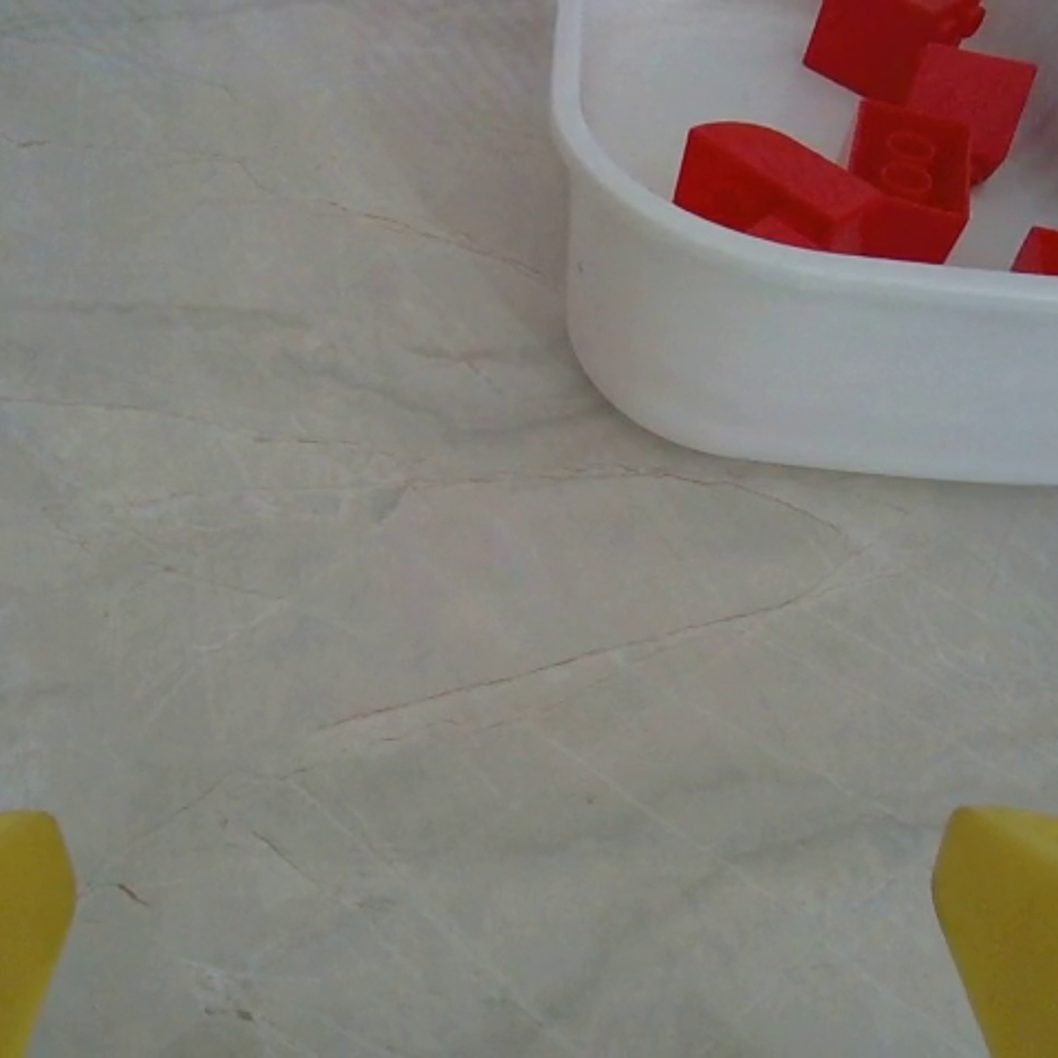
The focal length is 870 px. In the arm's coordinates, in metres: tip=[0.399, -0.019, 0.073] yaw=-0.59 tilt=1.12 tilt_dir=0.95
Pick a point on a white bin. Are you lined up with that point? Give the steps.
White bin: at (838, 375)
Going straight down, the gripper lands at: (477, 969)
Offset right in the image: about 0.066 m
Offset up in the image: about 0.092 m
Image right, in the arm's axes = (cos(yaw), sin(yaw)) = (cos(-0.59), sin(-0.59)) = (0.831, -0.556)
Image up, in the arm's axes = (-sin(yaw), cos(yaw)) = (0.556, 0.831)
Move = offset right * image right + offset up * image up = 0.066 * (0.831, -0.556) + 0.092 * (0.556, 0.831) = (0.106, 0.040) m
New position = tip + move = (0.399, -0.019) + (0.106, 0.040) = (0.505, 0.021) m
Length of the move = sqrt(0.106^2 + 0.040^2) = 0.113 m
Lined up (within 0.02 m)? 0.113 >= 0.02, so no
